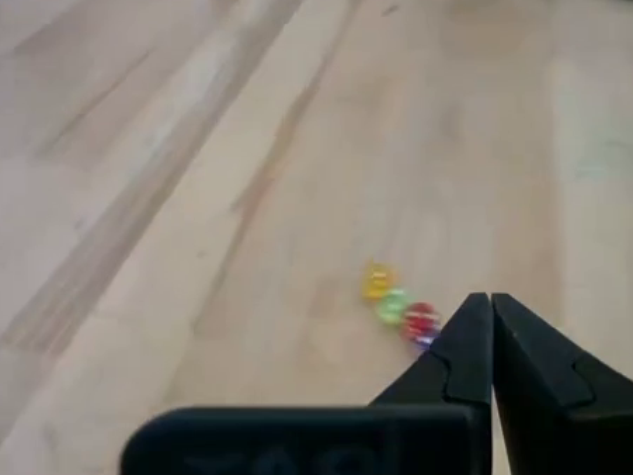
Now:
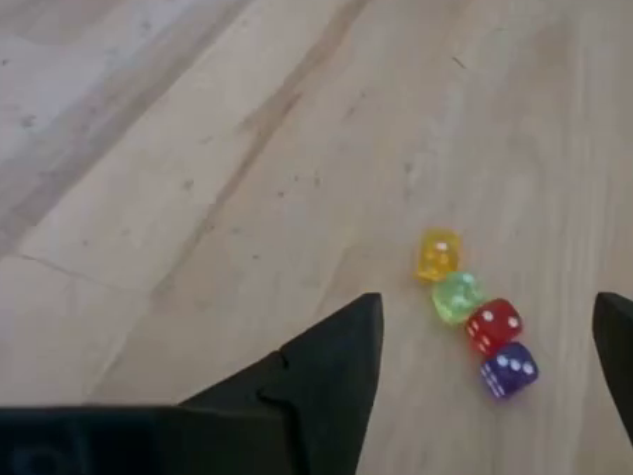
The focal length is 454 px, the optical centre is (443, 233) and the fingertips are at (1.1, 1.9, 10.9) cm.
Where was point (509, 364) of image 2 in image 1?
[430, 342]
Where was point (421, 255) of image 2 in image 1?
[368, 282]
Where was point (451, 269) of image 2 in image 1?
[388, 288]
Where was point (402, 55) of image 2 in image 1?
[340, 141]
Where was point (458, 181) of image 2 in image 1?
[388, 229]
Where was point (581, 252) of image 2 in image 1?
[475, 266]
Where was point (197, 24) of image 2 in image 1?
[185, 137]
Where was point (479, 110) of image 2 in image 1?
[399, 176]
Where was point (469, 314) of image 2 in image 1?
[400, 315]
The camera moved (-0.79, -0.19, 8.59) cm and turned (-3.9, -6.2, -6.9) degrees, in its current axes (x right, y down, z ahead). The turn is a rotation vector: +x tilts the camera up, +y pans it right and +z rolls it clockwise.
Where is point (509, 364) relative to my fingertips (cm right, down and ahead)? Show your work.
Same point in image 1: (430, 342)
Lens distortion: small
Without the rotation = (430, 342) rotated by (3.9, 6.2, 6.9) degrees = (468, 311)
Disparity in y = 311 - 364 = -53 px
Pixels from centre = 311 - 233 = 78 px
Depth = (focal length * move down - pixels from centre * move ahead) / disparity = (454 * (-0.19) - 78 * 8.59) / (-53) = (-86.26 - 670.02) / (-53) = -756.28 / (-53) = 14.3 cm
Right of the camera = (x - centre x) * depth / focal length = (509 - 443) * 14.3 / 454 = 2.1 cm
Down from the camera = (y - centre y) * depth / focal length = (364 - 233) * 14.3 / 454 = 4.1 cm
From the fingertips = (right, down, depth) - fingertips = (2.1, 4.1, 14.3) - (1.1, 1.9, 10.9) = (1.0, 2.2, 3.4) cm
Between the fingers? no
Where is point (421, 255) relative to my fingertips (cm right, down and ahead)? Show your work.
Same point in image 1: (368, 282)
Lens distortion: small, but the parallax is too slight for a reliable depth
Depth by eye ≈ 15.9 cm
Right of the camera = (x - centre x) * depth / focal length = (421 - 443) * 15.9 / 454 = -0.8 cm
Down from the camera = (y - centre y) * depth / focal length = (255 - 233) * 15.9 / 454 = 0.8 cm
From the fingertips = (right, down, depth) - fingertips = (-0.8, 0.8, 15.9) - (1.1, 1.9, 10.9) = (-1.9, -1.1, 5.0) cm
Between the fingers? no
